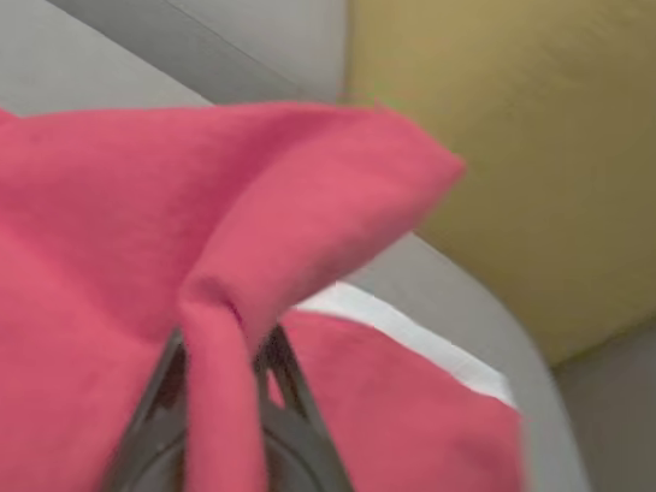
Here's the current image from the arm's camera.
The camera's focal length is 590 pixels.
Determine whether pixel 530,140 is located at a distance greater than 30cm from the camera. Yes.
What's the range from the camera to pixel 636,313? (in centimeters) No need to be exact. 60
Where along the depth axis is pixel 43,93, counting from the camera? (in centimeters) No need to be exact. 27
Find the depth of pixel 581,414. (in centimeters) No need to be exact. 59
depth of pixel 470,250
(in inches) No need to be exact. 21
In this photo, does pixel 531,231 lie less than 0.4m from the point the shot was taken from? No.
